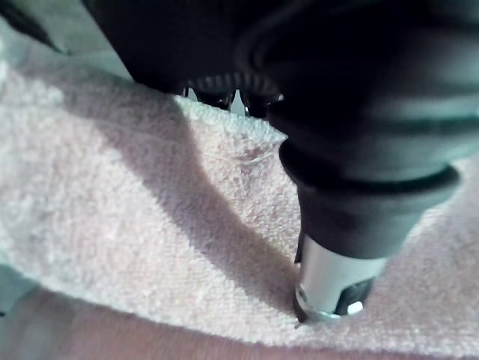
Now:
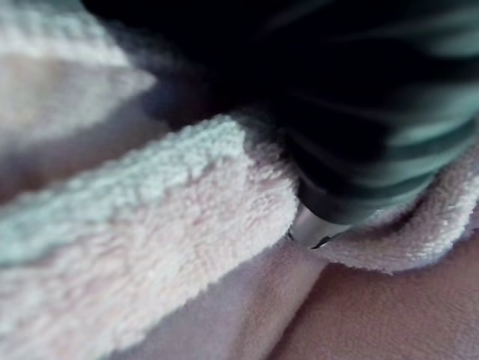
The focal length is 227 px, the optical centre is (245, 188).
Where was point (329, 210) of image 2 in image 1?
on the gripper
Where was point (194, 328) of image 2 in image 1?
out of view
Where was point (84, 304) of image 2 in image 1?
out of view
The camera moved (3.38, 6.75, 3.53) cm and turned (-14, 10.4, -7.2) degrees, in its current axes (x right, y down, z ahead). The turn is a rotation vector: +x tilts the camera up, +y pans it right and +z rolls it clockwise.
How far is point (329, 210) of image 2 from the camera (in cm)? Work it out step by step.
In image 1: it moves with the camera, so can't triangulate
Depth ≈ 7.2 cm
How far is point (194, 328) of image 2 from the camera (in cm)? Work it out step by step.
In image 1: out of view, so can't triangulate
Depth ≈ 11.1 cm
